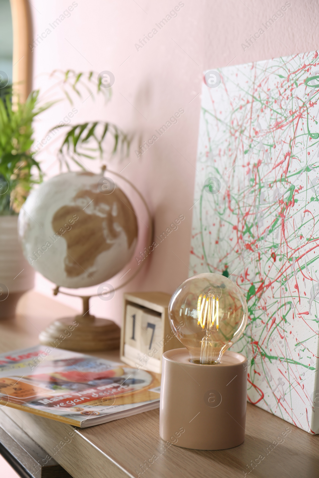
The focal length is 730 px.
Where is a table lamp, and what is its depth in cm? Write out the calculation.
Position in the image: (205, 366)
Edge pixels: (201, 449), (210, 273)
Span in the image = √((210 - 201)² + (449 - 273)²) = 176 px
True span ≈ 20.1 cm
Distance = focal length · true span / span in the image = 730 · 20.1 / 176 = 83.4 cm
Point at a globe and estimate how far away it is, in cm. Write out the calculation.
Position in the image: (78, 229)
Edge pixels: (18, 225), (137, 233)
Span in the image = √((137 - 18)² + (233 - 225)²) = 119 px
True span ≈ 18.3 cm
Distance = focal length · true span / span in the image = 730 · 18.3 / 119 = 112.3 cm
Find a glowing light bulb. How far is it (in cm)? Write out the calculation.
Position in the image: (207, 316)
Edge pixels: (205, 363), (210, 273)
Span in the image = √((210 - 205)² + (363 - 273)²) = 90 px
True span ≈ 10.5 cm
Distance = focal length · true span / span in the image = 730 · 10.5 / 90 = 85.2 cm
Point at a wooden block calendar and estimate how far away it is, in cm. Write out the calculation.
Position in the image: (147, 330)
Edge pixels: (146, 369), (147, 292)
Span in the image = √((147 - 146)² + (369 - 292)²) = 77 px
True span ≈ 11.4 cm
Distance = focal length · true span / span in the image = 730 · 11.4 / 77 = 108.1 cm
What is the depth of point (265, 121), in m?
0.938
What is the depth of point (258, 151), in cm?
94.9
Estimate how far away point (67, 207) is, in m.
1.104
